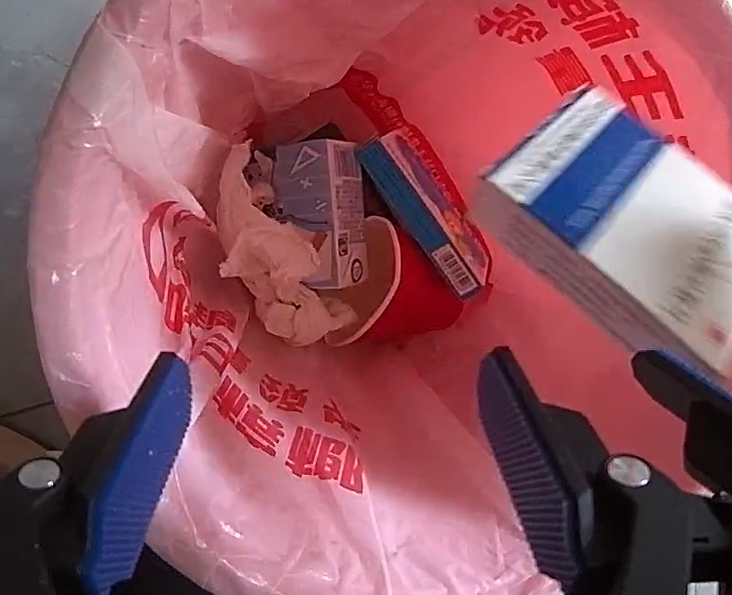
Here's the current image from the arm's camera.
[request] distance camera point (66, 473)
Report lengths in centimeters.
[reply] 7.9 centimeters
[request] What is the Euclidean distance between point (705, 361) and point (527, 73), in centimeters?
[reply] 18.8 centimeters
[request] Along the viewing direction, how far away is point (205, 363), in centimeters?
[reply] 21.6 centimeters
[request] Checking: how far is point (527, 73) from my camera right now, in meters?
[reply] 0.257 meters
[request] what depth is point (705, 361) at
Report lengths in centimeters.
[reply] 11.7 centimeters
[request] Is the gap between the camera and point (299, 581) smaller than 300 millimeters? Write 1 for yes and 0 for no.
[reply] 1
